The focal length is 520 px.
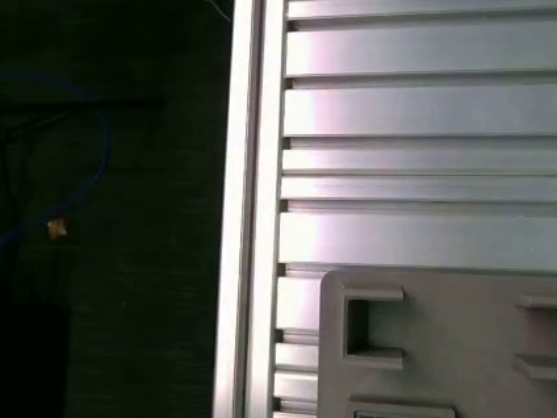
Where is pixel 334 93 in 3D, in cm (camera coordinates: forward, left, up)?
(31.5, -3.4, 7.1)

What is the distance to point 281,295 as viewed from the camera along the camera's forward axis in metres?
0.315

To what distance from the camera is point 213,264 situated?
114.3cm

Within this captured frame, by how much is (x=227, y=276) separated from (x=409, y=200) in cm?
11.9

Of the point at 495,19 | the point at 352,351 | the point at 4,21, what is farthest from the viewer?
the point at 4,21

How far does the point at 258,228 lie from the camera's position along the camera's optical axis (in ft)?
1.043

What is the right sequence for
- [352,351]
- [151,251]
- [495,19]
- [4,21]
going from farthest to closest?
[4,21], [151,251], [495,19], [352,351]

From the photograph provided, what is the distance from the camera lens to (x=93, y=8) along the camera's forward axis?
1.218 meters

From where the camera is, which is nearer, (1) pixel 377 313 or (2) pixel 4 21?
(1) pixel 377 313

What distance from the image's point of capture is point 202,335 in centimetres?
113.7

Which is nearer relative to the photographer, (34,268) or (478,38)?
(478,38)

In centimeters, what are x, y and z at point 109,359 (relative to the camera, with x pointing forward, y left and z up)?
(116.7, 37.2, -33.1)

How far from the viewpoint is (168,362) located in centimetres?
114.7

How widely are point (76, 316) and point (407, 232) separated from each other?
1047 mm

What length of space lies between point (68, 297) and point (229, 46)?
674 mm

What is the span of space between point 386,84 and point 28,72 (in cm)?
115.7

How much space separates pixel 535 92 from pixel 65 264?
43.73 inches

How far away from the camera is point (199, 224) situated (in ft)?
3.792

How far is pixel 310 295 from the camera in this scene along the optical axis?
0.313 metres

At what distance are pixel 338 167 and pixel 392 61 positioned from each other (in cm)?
7.3

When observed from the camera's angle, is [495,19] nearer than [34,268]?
Yes

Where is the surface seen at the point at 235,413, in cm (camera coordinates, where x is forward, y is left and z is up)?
(31.7, 2.5, -12.2)

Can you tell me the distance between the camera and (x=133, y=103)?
1.190 m
